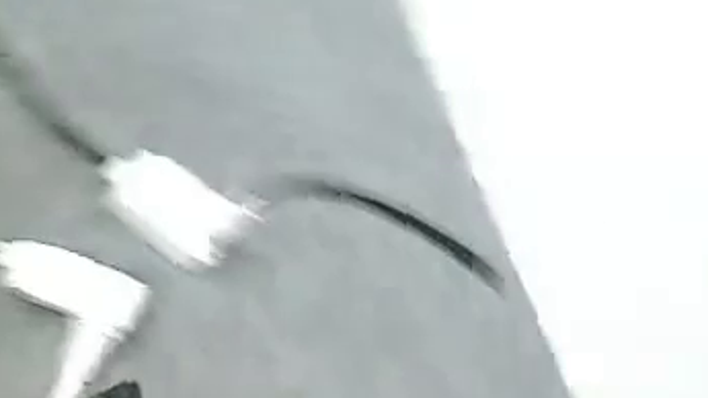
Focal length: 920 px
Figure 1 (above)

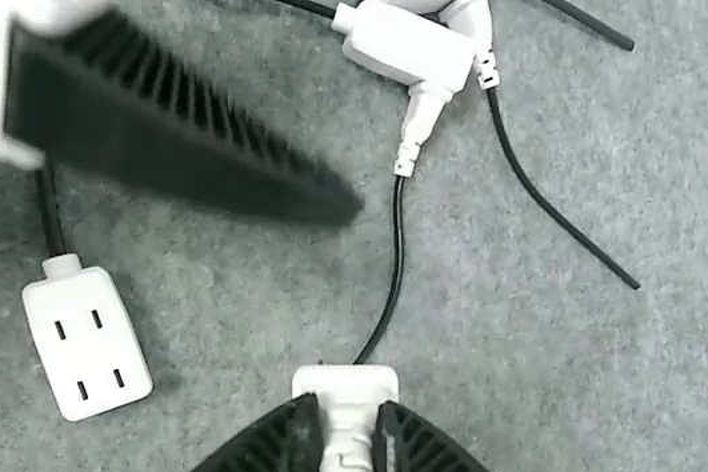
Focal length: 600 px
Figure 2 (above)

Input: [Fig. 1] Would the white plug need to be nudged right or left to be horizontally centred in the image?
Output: right
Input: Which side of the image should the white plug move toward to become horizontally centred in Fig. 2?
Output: right
